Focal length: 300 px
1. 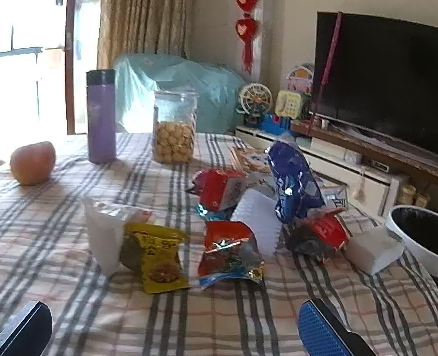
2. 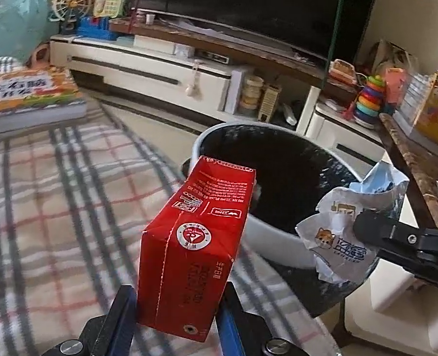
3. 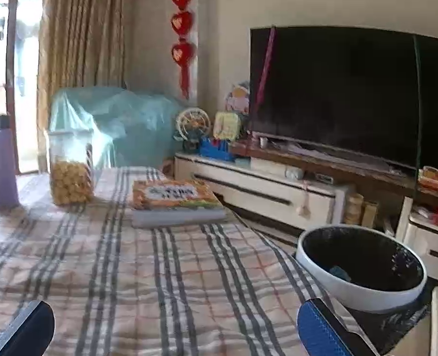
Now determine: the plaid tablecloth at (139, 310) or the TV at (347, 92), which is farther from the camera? The TV.
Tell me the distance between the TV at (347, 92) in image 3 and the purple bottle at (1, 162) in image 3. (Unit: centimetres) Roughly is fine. 156 cm.
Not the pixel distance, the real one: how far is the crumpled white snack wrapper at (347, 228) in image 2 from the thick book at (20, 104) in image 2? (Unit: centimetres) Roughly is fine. 35 cm.
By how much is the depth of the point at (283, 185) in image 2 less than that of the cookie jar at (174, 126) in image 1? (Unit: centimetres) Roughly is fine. 21 cm.
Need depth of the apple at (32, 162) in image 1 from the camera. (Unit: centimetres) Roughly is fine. 45 cm.
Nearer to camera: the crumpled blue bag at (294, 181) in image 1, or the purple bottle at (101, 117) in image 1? The crumpled blue bag.
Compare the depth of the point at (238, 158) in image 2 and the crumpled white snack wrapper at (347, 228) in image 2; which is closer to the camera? The crumpled white snack wrapper at (347, 228) in image 2.
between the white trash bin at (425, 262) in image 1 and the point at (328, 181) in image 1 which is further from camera The point at (328, 181) in image 1.
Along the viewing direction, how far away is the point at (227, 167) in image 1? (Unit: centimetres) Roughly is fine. 63 cm.
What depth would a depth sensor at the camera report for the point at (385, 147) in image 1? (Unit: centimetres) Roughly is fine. 146 cm.
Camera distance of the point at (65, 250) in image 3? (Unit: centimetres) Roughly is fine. 36 cm.
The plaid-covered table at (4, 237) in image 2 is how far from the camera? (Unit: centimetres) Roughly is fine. 17 cm.
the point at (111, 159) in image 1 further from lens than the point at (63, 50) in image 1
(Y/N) N.
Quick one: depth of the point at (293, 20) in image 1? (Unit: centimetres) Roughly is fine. 201 cm.
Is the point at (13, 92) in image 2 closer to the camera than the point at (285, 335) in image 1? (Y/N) N.
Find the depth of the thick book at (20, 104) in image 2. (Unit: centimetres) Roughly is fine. 29 cm.
